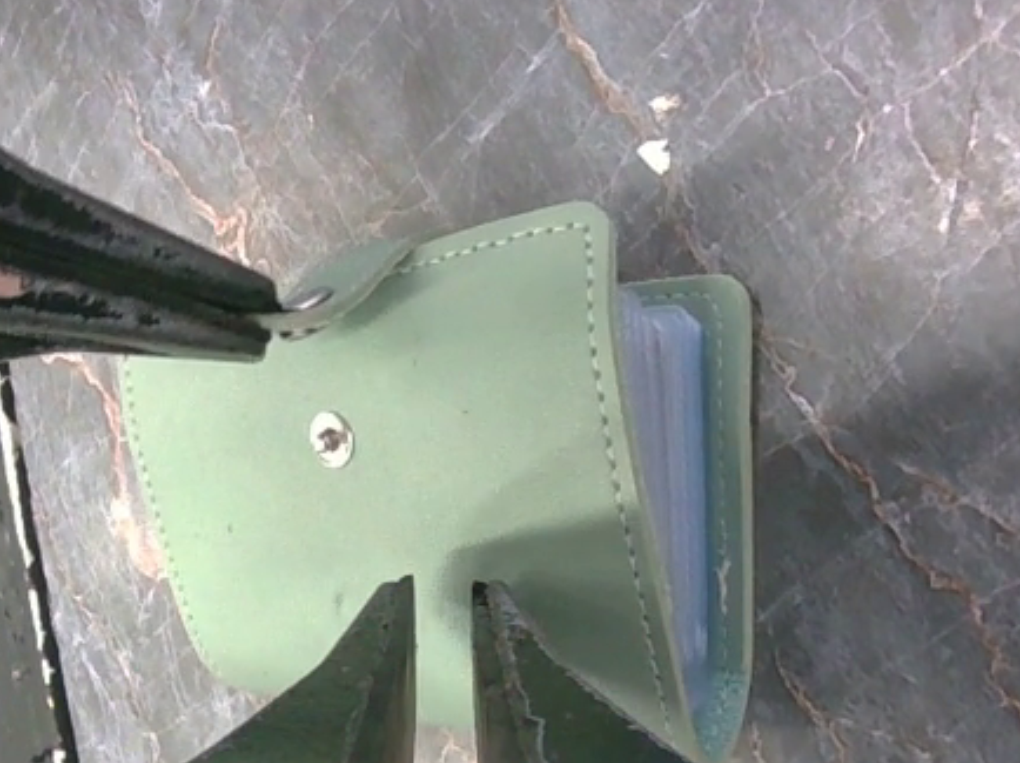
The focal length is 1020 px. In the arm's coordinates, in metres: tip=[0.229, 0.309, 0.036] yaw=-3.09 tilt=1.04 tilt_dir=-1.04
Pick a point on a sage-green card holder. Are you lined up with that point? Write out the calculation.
Sage-green card holder: at (412, 449)
Where the gripper would land if lowered straight down: (468, 596)
Gap right in the picture ≈ -0.008 m
Gap up in the picture ≈ 0.022 m
Picture right, in the arm's axes = (cos(yaw), sin(yaw)) = (cos(-3.09), sin(-3.09)) = (-0.999, -0.052)
Picture up, in the arm's axes = (-sin(yaw), cos(yaw)) = (0.052, -0.999)
Move = gap right × picture right + gap up × picture up = -0.008 × (-0.999, -0.052) + 0.022 × (0.052, -0.999) = (0.009, -0.022) m
New position = tip + move = (0.229, 0.309) + (0.009, -0.022) = (0.238, 0.287) m
Distance to move = √(0.009² + (-0.022)²) = 0.024 m
Lined up (within 0.02 m)? 0.024 ≥ 0.02, so no
